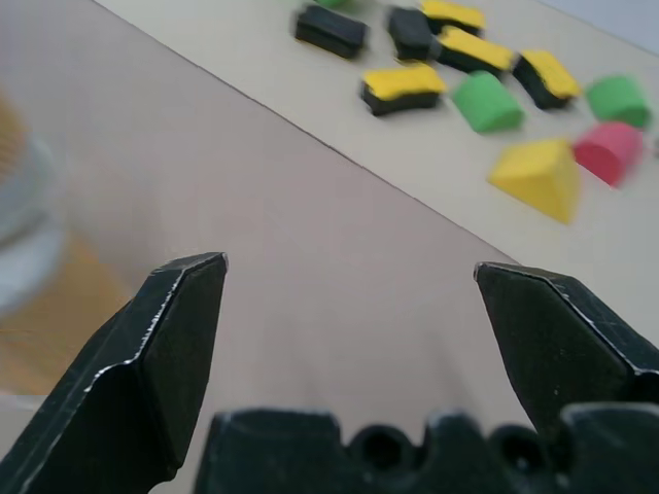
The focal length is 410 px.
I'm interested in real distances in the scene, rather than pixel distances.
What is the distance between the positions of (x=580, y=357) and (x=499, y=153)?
302 millimetres

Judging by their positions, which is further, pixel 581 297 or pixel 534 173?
pixel 534 173

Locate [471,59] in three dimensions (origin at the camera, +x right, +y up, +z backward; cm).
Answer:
(13.9, 17.6, -38.3)

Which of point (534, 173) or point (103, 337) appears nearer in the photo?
point (103, 337)

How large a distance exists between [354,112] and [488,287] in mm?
271

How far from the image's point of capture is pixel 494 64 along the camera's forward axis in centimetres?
37.7

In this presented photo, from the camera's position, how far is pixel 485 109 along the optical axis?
1.126 ft

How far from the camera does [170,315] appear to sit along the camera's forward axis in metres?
0.065

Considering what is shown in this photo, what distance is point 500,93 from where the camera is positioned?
34.4 centimetres

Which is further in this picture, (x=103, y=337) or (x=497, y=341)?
(x=497, y=341)

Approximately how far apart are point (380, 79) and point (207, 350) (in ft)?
1.006

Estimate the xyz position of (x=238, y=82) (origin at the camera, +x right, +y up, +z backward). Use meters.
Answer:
(-0.072, 0.137, -0.342)

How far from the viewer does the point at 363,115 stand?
33.8 centimetres

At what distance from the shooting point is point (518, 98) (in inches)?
14.85

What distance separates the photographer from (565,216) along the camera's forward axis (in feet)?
0.972

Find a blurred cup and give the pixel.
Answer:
(21, 206)

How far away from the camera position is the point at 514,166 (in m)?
0.311
